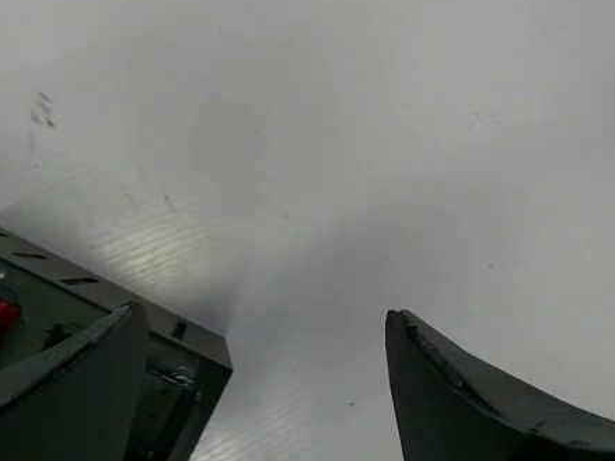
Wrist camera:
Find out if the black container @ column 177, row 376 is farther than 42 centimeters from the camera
No.

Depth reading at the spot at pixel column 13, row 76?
Approximately 37.5 centimeters.

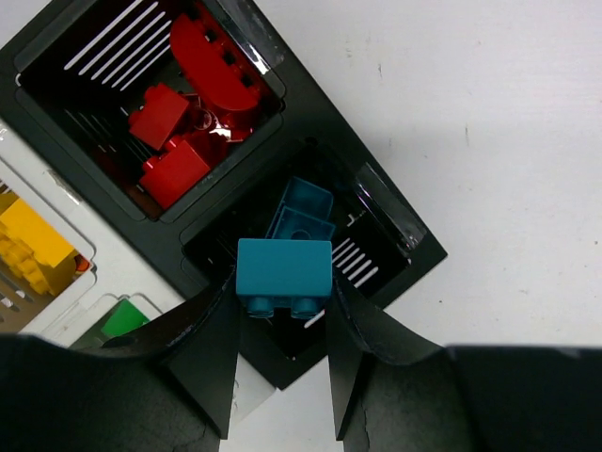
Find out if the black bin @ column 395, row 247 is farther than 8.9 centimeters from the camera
Yes.

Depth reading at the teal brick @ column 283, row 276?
Approximately 12.7 centimeters.

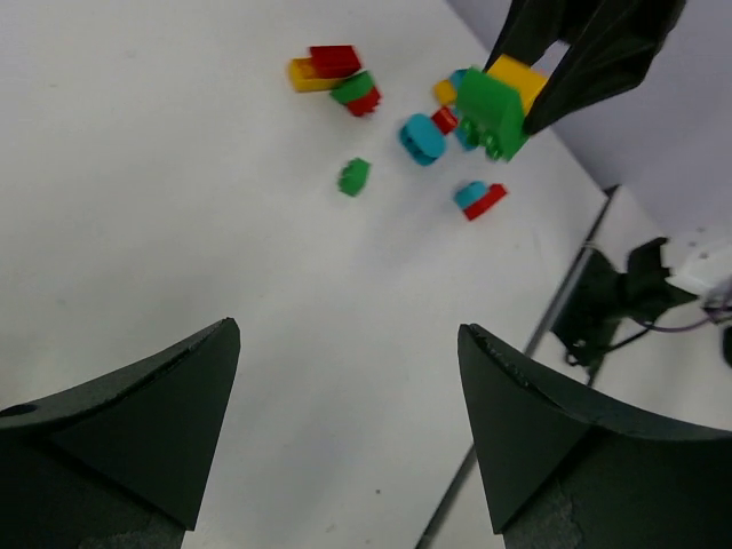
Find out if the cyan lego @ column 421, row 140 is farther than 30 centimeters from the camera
Yes.

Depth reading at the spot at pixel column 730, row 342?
Approximately 82.7 centimeters.

